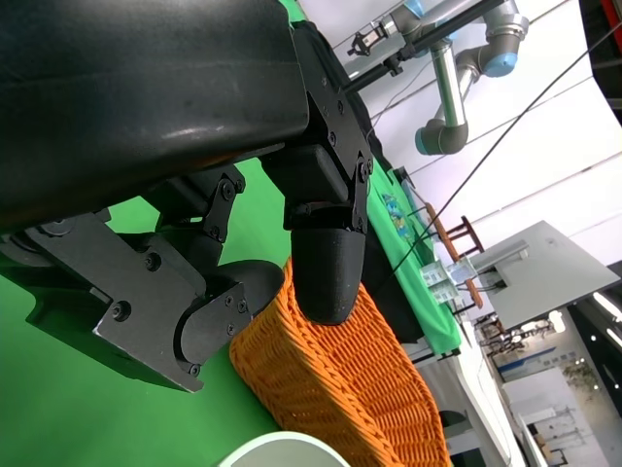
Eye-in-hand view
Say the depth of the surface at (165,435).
237 mm

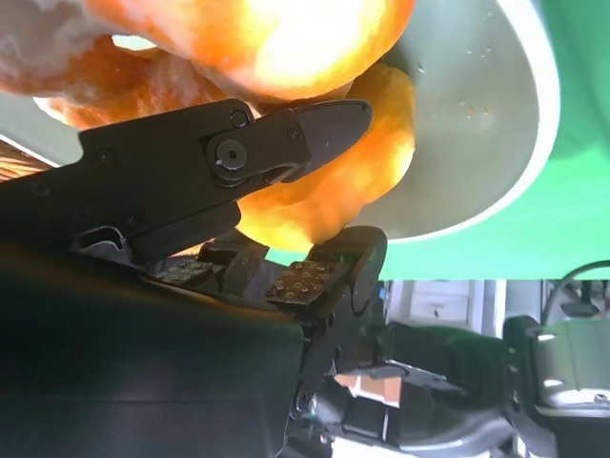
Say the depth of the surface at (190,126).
75 mm

